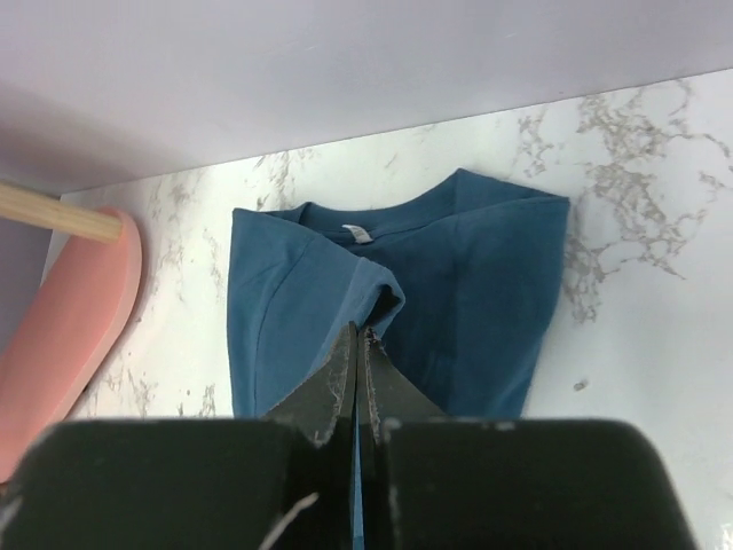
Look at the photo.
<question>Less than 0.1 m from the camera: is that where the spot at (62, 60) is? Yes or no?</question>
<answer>No</answer>
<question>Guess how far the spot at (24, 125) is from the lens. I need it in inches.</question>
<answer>16.6 in</answer>
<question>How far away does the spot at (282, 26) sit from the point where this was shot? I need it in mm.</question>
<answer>237 mm</answer>
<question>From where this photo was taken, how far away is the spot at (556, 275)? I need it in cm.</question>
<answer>24.9 cm</answer>
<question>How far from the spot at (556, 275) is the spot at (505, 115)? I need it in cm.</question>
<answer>11.7 cm</answer>
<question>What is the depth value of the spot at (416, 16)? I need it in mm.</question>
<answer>217 mm</answer>
